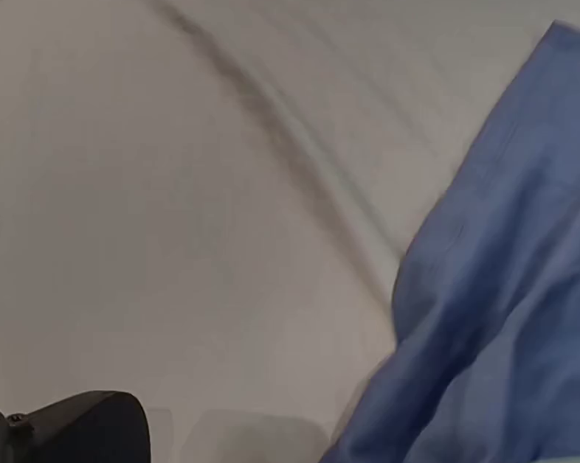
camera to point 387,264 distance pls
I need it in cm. Point 387,264 sits about 20.9 centimeters away.
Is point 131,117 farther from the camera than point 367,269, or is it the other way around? I think point 131,117.
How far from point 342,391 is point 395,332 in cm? ~3.9 centimeters
